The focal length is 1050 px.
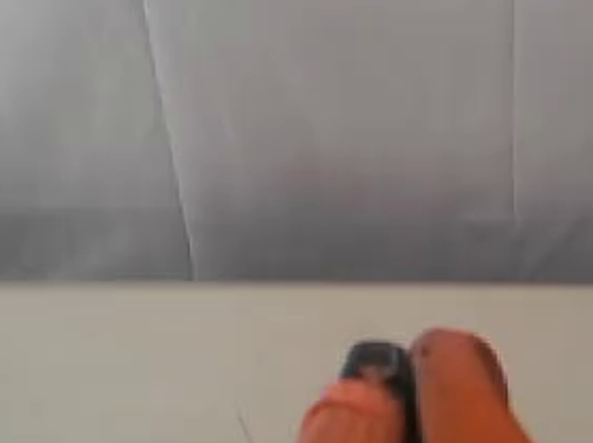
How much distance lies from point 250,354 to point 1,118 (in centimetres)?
25.7

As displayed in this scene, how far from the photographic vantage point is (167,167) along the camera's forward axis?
2.552 feet

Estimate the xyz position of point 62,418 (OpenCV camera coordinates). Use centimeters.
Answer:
(-13.3, 11.3, 64.3)

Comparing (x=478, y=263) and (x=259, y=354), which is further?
(x=478, y=263)

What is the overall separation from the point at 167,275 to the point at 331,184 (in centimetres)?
15.9

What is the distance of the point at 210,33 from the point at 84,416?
254mm

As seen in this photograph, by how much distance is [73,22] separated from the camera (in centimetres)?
71.7

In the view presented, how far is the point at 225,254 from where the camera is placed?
81.9 centimetres

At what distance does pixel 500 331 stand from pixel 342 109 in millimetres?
187

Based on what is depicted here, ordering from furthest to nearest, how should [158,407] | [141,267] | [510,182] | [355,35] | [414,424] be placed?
1. [141,267]
2. [510,182]
3. [355,35]
4. [158,407]
5. [414,424]

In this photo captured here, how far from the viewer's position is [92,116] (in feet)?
2.496

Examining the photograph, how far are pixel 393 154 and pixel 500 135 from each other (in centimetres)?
7.7

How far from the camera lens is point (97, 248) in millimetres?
832

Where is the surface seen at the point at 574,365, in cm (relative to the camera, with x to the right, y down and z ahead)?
(17.1, 8.9, 64.3)

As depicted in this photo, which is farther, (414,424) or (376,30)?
(376,30)

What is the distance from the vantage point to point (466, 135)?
2.377ft

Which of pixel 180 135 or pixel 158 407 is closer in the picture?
pixel 158 407

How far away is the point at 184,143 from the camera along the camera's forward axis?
763 mm

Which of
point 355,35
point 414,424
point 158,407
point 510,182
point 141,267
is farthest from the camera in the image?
point 141,267

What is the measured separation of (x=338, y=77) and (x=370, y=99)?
0.088ft

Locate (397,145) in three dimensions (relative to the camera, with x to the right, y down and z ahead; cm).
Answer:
(7.1, -5.3, 73.9)

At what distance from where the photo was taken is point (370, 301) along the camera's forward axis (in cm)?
71.2

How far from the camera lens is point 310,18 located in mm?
689
